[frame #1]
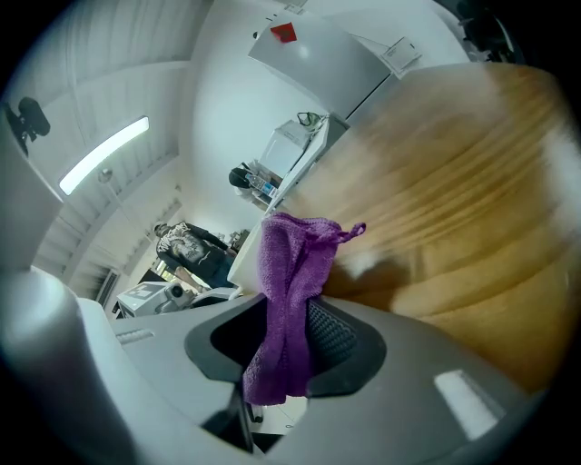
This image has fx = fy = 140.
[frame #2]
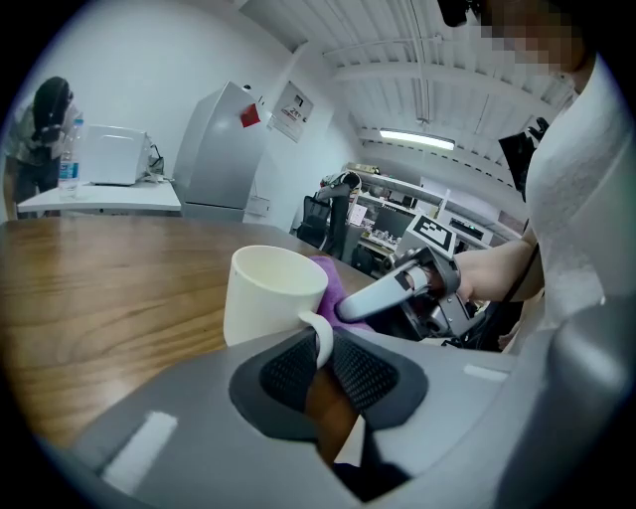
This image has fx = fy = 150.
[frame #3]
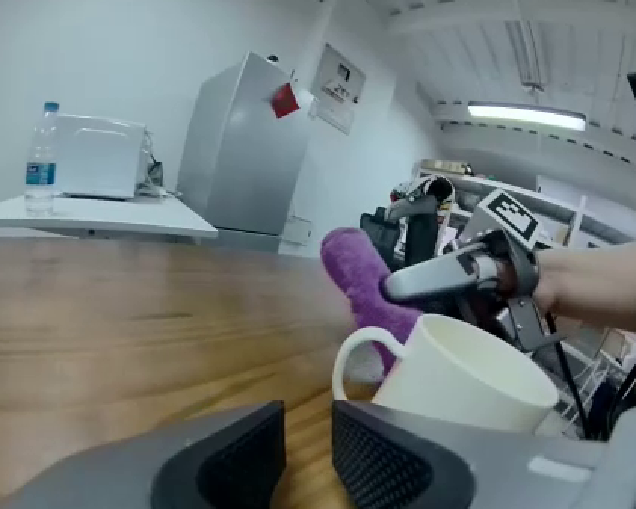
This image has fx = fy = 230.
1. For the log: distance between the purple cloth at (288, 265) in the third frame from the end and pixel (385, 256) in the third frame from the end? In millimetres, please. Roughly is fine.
84 mm.
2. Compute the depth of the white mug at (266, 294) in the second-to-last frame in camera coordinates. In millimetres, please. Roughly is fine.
104 mm.
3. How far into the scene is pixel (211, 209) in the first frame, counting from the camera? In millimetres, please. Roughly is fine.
3198 mm.
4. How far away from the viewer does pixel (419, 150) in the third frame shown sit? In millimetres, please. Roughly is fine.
2956 mm.
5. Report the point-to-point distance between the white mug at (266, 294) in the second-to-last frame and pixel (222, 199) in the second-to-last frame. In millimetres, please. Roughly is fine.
1234 mm.
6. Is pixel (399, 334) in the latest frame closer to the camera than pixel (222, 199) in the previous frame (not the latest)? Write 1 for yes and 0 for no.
1
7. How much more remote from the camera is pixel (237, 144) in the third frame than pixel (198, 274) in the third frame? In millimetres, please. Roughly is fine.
713 mm.
